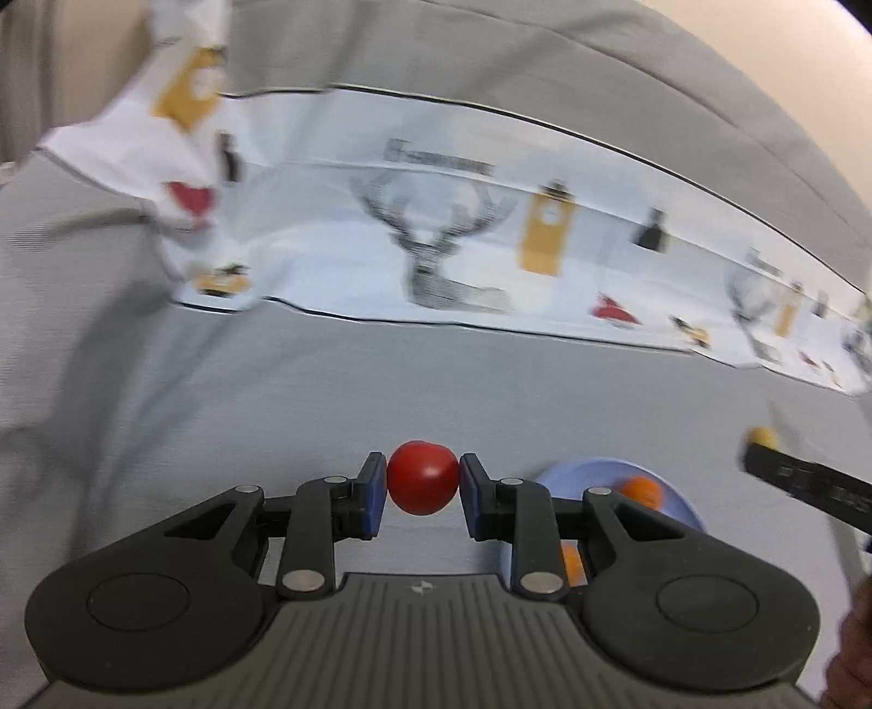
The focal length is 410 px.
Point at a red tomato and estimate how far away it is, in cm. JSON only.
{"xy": [423, 477], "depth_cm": 14.0}
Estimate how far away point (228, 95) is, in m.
0.348
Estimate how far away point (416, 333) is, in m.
0.399
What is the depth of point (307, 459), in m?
0.280
